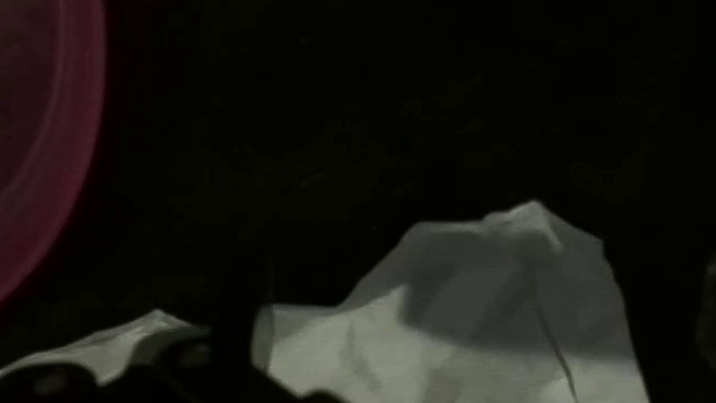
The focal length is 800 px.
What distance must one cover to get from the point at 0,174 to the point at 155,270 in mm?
45

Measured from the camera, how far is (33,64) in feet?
0.598

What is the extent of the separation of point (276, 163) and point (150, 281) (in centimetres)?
4.9

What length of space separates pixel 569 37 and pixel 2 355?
17.1cm

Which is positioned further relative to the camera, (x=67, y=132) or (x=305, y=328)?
(x=305, y=328)

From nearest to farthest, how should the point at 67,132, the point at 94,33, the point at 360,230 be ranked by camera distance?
1. the point at 94,33
2. the point at 67,132
3. the point at 360,230

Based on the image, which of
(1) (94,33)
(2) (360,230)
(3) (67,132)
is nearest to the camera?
(1) (94,33)

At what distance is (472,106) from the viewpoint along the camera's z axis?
0.190 metres

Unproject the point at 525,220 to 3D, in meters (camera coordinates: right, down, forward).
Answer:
(0.038, 0.004, 0.184)

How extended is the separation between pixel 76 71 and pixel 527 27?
0.102 meters

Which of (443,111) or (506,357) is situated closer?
(443,111)

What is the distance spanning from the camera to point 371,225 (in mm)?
203

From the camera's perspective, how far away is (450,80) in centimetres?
18.7

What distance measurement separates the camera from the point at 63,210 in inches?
6.93

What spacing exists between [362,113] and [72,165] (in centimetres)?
6.7

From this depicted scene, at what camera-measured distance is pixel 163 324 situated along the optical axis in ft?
0.681

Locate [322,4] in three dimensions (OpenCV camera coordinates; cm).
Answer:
(-0.8, -4.4, 17.9)

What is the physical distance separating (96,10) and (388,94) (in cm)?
6.8

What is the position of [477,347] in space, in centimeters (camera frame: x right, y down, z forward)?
(3.1, 3.8, 20.9)

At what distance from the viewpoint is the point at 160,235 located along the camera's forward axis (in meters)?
0.204

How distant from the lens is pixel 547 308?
204 millimetres

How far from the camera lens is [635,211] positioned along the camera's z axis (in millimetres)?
202

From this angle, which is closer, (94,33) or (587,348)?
(94,33)
